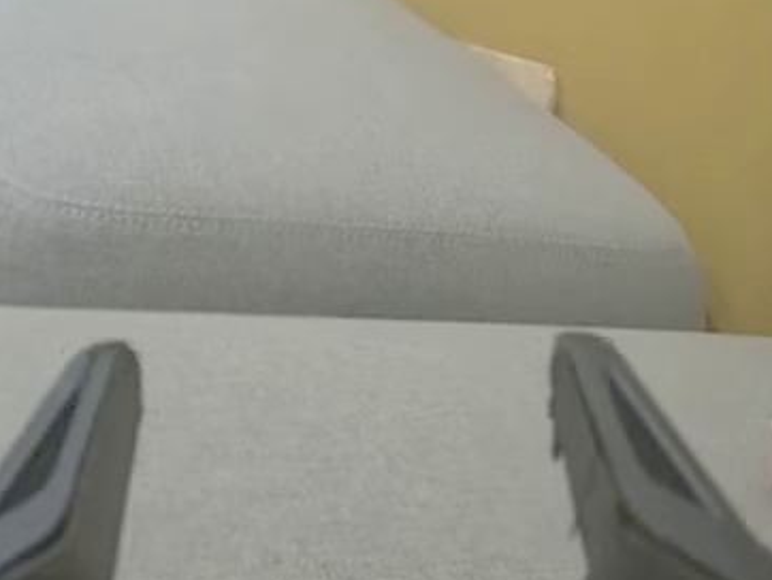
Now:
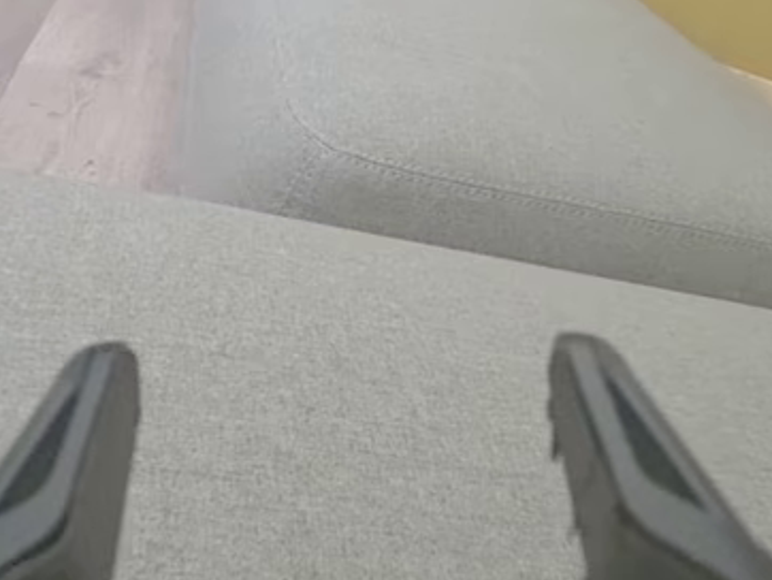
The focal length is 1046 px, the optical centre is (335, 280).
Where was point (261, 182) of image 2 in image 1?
out of view
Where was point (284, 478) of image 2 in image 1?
out of view
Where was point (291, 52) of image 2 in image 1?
out of view
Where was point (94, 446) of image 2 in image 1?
on the gripper
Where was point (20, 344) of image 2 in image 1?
out of view
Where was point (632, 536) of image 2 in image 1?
on the gripper
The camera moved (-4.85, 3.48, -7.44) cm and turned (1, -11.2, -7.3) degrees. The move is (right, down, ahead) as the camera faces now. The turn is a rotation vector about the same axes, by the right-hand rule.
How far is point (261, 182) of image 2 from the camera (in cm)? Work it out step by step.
Match in image 1: out of view, so can't triangulate
Depth by eye ≈ 70.8 cm
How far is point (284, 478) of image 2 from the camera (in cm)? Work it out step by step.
Match in image 1: out of view, so can't triangulate
Depth by eye ≈ 30.4 cm
